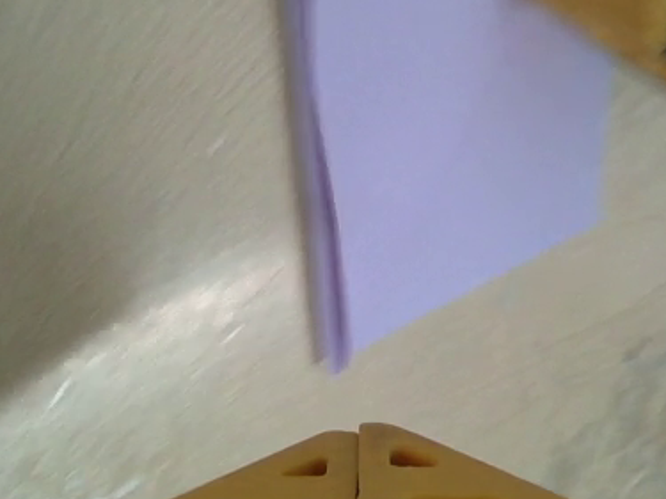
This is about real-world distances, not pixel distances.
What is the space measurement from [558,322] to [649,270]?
49 mm

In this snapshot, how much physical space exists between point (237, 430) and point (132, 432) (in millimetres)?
21

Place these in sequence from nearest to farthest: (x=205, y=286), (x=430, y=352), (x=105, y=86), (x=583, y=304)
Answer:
(x=105, y=86) < (x=205, y=286) < (x=430, y=352) < (x=583, y=304)

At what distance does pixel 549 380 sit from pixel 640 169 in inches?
2.64

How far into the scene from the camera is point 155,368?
4.61 inches

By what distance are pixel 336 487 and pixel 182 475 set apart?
0.197 ft

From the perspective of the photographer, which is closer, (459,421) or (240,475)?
(240,475)

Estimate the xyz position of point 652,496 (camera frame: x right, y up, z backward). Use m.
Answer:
(0.126, -0.097, -0.275)

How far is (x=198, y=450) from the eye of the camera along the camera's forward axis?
0.128 m

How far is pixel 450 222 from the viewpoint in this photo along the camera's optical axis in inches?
6.04

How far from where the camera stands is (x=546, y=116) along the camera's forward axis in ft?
0.539

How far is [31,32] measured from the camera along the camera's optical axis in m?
0.090

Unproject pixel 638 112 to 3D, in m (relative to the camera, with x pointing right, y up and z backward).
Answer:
(0.086, 0.038, -0.190)

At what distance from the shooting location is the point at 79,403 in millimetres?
110

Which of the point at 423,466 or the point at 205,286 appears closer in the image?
the point at 423,466

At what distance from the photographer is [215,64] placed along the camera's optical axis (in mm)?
108

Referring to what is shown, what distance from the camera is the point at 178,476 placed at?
0.127 metres

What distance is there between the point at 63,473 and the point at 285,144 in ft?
0.210

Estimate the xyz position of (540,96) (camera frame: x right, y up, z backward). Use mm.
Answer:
(49, 36, -160)

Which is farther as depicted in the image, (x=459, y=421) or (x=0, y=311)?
(x=459, y=421)

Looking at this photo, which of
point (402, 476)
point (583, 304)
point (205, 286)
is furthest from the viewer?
point (583, 304)

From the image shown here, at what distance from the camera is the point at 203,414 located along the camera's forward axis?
0.414ft

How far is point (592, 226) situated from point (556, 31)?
0.059m
